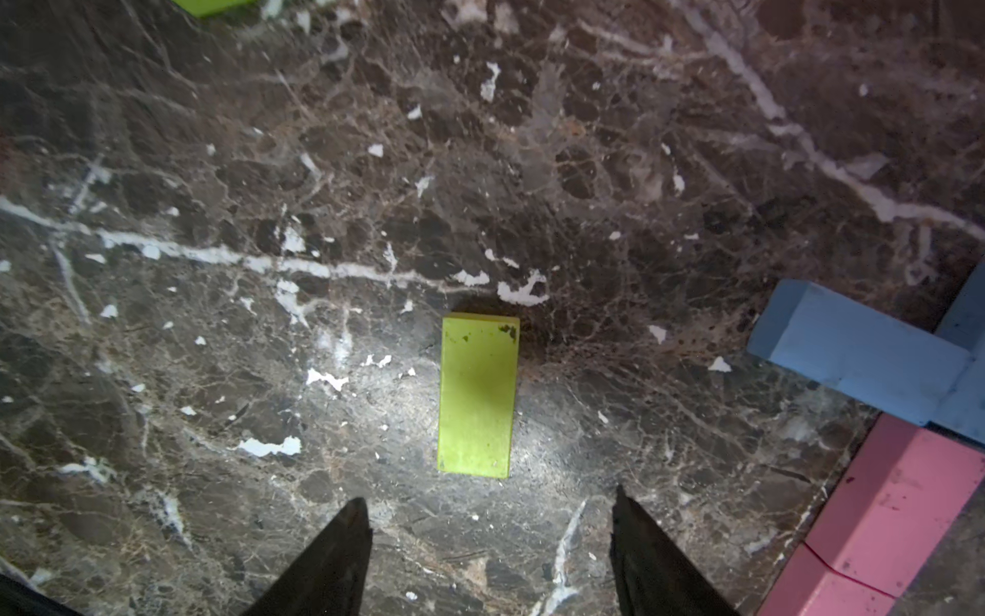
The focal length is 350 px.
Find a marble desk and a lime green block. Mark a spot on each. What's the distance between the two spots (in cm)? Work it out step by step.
Marble desk: pixel (212, 160), depth: about 14.4 cm
Lime green block: pixel (477, 394), depth: about 13.4 cm
Difference in the image plane: about 14.2 cm
Depth difference = 14.4 - 13.4 = 1.0 cm
Straight-line distance = sqrt(difference in the image plane^2 + depth difference^2) = sqrt(14.2^2 + 1.0^2) = 14.2 cm
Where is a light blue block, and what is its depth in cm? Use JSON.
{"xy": [853, 358], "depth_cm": 12.2}
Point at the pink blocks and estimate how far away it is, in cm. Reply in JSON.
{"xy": [895, 495], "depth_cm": 12.9}
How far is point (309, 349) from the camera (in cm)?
15.4
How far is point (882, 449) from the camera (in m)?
0.134
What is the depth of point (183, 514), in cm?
17.3
